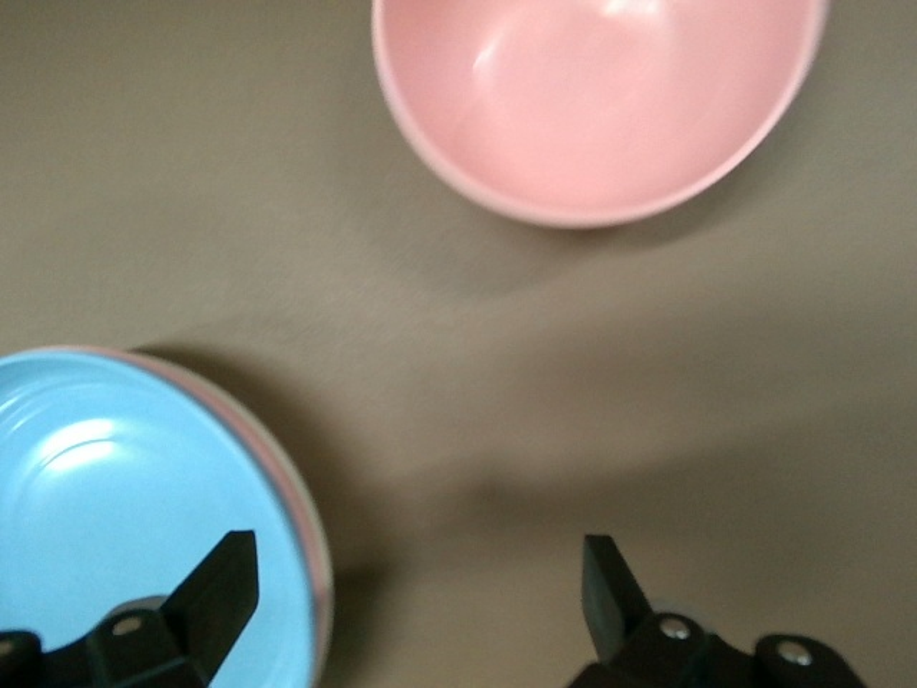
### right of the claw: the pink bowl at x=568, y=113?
yes

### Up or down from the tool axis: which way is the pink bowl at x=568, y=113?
up

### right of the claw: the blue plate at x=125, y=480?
no

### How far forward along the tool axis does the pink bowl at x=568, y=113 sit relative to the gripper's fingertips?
6.9 cm

